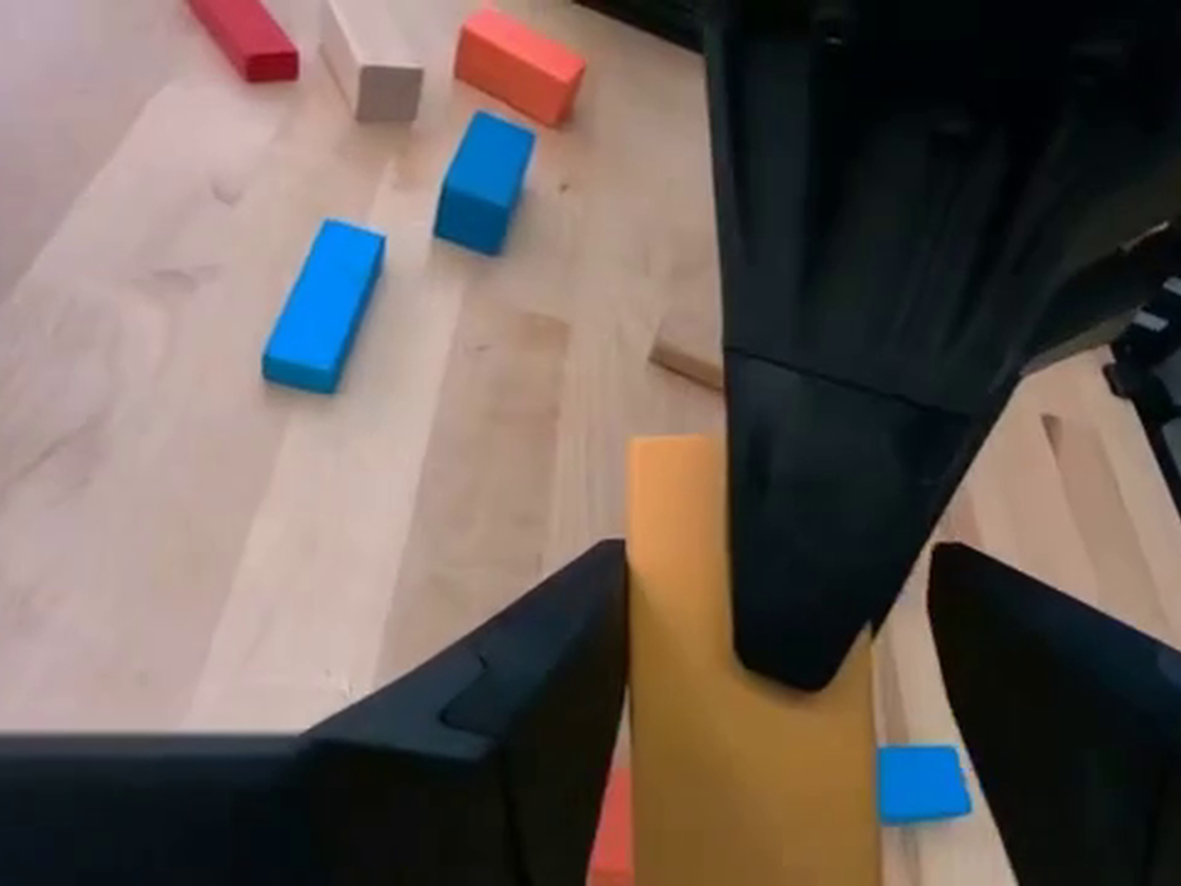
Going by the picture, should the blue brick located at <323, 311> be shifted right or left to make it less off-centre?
right
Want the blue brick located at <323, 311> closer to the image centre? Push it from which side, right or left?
left
